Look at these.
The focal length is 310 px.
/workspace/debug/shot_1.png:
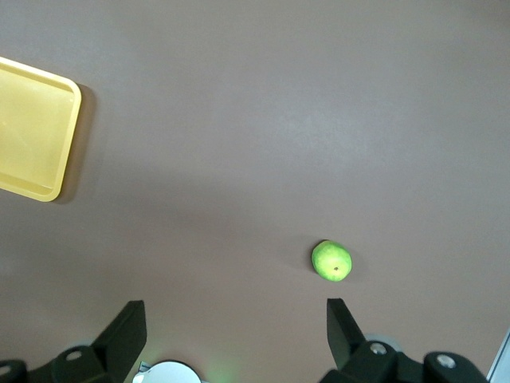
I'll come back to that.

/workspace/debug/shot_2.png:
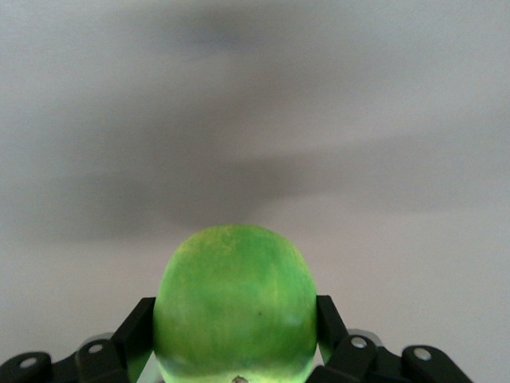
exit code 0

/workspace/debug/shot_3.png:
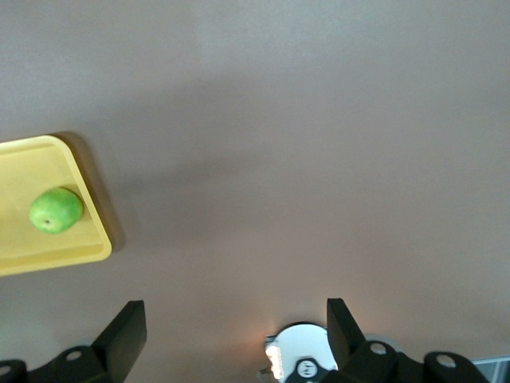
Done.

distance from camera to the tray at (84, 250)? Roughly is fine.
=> 647mm
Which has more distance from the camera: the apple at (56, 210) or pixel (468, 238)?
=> Pixel (468, 238)
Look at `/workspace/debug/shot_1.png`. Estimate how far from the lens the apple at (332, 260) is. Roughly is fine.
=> 608mm
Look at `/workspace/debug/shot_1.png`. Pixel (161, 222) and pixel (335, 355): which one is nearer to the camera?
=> Pixel (335, 355)
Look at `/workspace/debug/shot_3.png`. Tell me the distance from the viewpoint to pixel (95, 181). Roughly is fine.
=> 592mm
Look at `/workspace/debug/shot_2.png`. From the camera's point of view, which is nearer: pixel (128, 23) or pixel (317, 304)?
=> Pixel (317, 304)
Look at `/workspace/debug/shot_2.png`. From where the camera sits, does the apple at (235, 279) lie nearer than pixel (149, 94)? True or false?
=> True
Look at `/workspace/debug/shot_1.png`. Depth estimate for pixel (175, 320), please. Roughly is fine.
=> 711mm
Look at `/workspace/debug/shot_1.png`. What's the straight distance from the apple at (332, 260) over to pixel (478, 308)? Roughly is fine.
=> 367mm
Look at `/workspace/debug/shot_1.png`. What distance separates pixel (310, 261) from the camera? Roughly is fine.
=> 678mm
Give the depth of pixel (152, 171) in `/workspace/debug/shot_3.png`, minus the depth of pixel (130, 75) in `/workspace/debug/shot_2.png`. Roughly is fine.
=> 358mm
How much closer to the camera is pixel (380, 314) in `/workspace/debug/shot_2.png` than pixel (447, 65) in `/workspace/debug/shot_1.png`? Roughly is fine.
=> 236mm
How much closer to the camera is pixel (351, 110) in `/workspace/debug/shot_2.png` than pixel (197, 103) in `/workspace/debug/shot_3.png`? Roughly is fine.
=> 303mm
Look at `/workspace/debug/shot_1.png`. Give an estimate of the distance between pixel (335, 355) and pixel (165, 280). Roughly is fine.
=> 628mm
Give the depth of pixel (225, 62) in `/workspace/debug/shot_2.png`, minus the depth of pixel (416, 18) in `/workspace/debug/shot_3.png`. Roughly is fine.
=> -265mm
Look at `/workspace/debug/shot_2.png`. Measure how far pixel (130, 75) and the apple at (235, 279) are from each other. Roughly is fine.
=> 179mm
